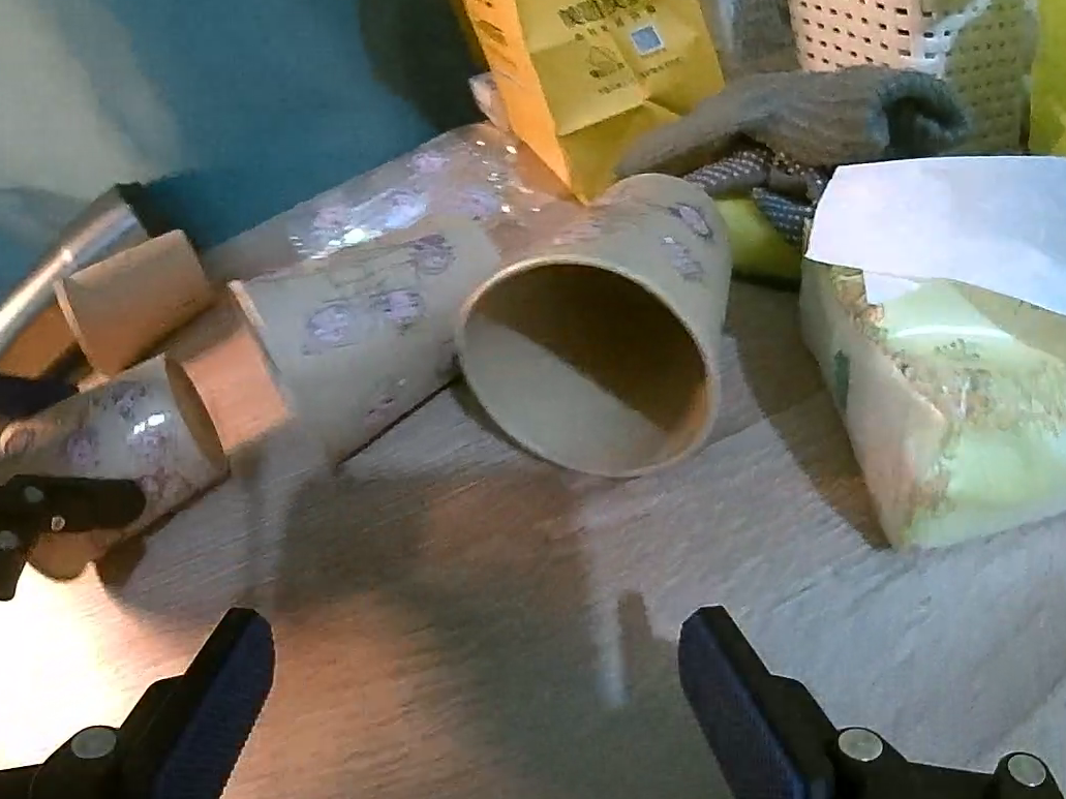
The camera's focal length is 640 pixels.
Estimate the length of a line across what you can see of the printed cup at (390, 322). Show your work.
Actual span ≈ 5.6 cm
Opposite edges: (354, 249), (427, 397)
Span in pixels = √((427 − 354)² + (397 − 249)²) = 165 px
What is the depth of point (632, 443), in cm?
19.1
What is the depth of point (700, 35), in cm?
24.4
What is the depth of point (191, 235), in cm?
44.8
